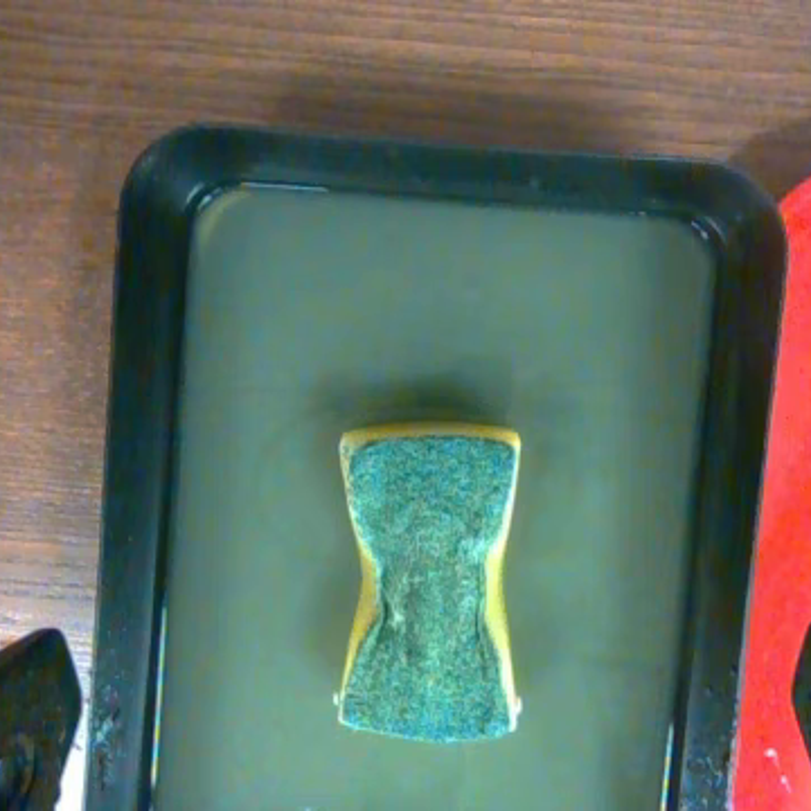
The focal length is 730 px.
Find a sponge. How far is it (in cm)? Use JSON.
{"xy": [431, 471], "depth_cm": 21.9}
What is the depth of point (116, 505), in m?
0.215
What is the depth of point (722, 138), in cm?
24.3
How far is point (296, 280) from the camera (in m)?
0.245
